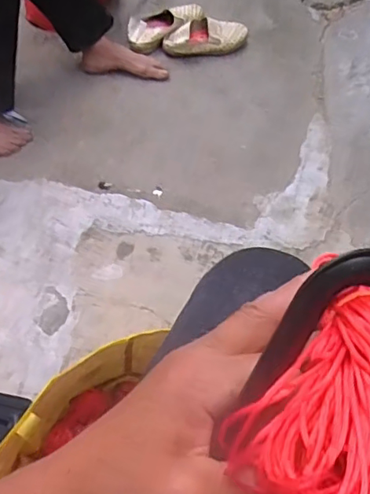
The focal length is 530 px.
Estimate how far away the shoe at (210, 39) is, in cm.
137.4
